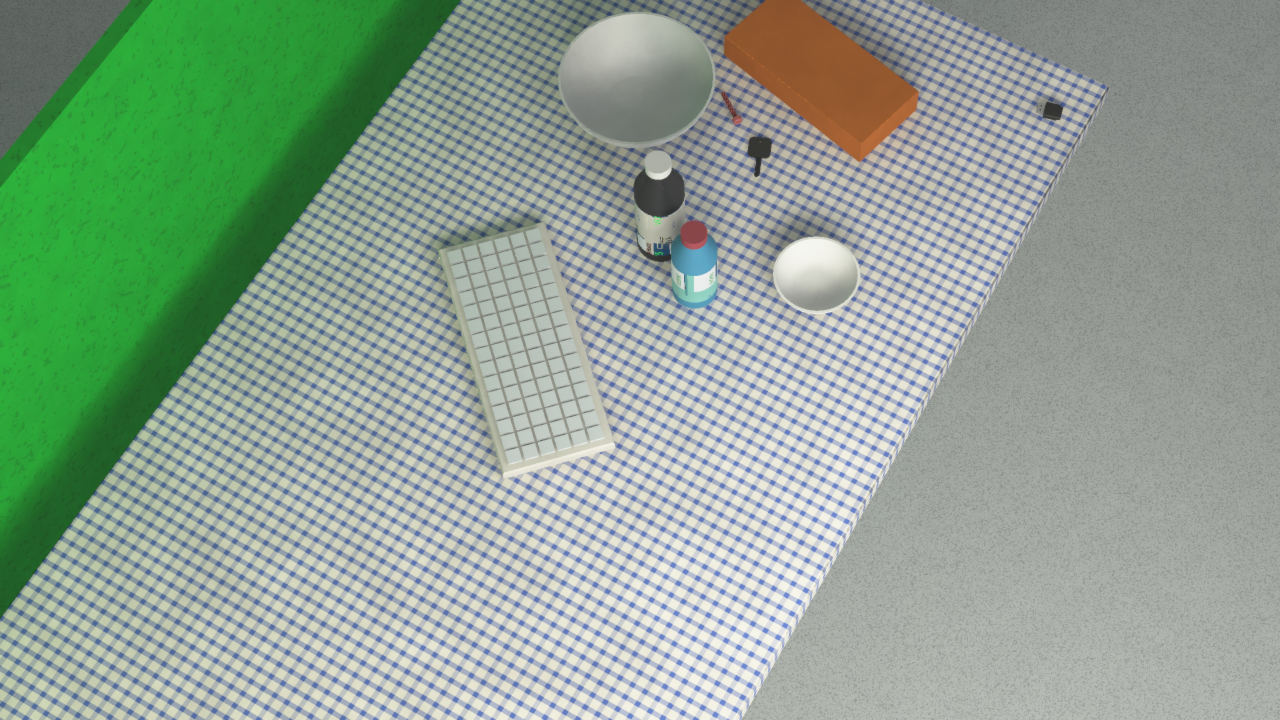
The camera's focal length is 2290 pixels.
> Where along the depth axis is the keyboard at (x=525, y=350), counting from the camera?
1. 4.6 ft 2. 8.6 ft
2
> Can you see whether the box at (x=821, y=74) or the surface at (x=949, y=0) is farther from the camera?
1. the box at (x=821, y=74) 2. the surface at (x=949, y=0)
2
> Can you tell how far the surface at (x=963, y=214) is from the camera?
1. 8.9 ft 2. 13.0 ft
1
